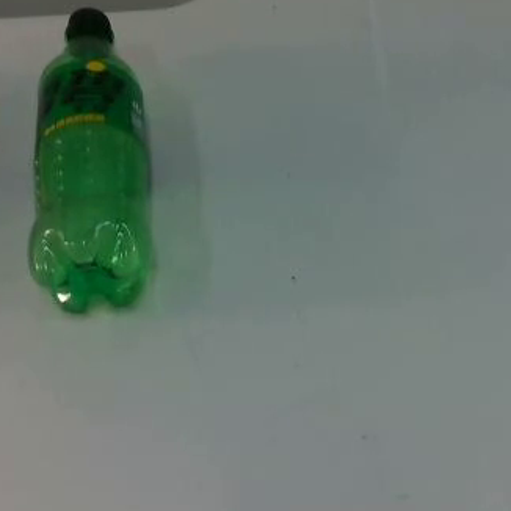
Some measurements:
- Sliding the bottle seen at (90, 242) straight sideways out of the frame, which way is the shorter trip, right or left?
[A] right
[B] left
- B
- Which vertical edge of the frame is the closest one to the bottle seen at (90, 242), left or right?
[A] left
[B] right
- A
